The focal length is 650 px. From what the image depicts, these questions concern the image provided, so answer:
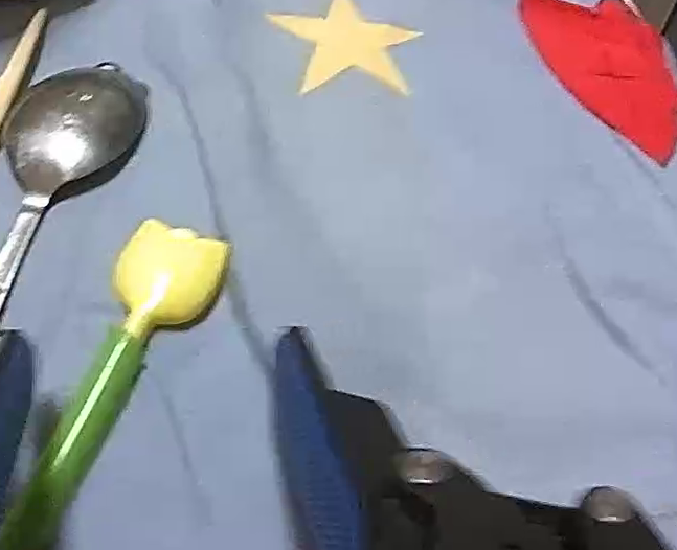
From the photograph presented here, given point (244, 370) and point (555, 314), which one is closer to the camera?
point (244, 370)

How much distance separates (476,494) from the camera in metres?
0.086

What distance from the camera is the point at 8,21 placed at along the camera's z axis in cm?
18.6

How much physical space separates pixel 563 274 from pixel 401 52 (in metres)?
0.089

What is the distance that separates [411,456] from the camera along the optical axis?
93mm

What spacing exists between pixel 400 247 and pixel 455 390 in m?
0.040

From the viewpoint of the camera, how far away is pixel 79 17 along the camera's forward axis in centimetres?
19.1

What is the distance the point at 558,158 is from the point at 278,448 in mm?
122

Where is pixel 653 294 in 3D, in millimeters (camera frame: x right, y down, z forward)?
(93, 8, 172)

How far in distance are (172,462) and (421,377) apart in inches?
2.33

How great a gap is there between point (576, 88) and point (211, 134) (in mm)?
129

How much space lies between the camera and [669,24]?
449 mm

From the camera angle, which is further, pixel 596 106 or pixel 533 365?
pixel 596 106

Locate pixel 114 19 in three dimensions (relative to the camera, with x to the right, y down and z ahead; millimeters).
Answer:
(-72, -85, 193)

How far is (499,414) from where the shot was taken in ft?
0.485

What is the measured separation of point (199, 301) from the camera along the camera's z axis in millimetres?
145

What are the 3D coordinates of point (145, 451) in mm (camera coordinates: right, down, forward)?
(-39, 38, 130)

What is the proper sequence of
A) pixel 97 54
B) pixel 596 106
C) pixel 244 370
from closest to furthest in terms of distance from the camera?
1. pixel 244 370
2. pixel 97 54
3. pixel 596 106

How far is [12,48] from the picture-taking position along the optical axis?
0.181 m

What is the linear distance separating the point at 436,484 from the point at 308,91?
0.133 meters

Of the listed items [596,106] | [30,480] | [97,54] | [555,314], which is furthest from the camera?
[596,106]

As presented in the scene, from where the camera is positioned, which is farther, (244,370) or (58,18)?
(58,18)

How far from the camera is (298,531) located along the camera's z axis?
0.128 meters
